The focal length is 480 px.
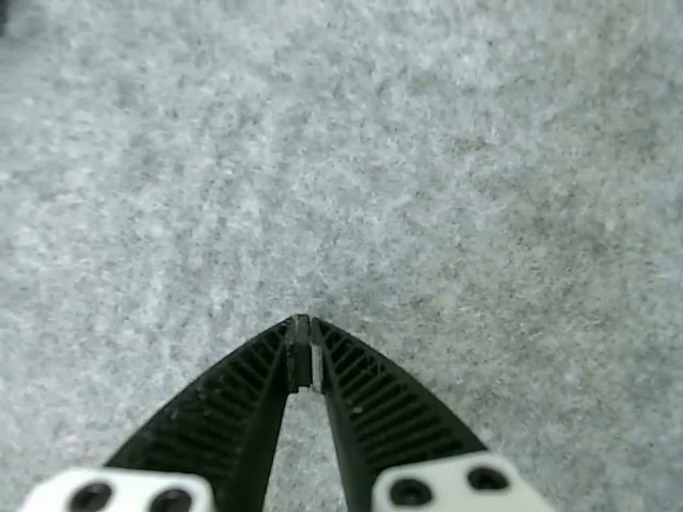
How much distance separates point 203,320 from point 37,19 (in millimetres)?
88

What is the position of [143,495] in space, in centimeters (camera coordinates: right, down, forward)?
(-2.6, 3.4, 6.9)

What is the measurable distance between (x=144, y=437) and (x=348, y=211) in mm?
72

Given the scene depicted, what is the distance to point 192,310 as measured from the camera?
5.15 inches

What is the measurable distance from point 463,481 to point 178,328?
0.09m

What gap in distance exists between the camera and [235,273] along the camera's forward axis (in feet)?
0.43

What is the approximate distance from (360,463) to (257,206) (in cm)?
7.2

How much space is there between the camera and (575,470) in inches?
5.36

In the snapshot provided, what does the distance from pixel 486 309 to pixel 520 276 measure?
0.042 ft

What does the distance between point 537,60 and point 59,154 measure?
4.98 inches

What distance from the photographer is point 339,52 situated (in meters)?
0.12

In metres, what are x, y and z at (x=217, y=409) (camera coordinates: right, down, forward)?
(-0.021, 0.030, 0.091)

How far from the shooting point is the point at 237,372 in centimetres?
10.3

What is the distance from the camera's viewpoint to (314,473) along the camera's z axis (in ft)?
0.45

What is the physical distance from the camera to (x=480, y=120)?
0.13 meters

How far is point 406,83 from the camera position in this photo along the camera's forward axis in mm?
126

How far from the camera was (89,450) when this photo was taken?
0.14 m

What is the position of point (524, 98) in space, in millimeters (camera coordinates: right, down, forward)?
(51, -40, 127)
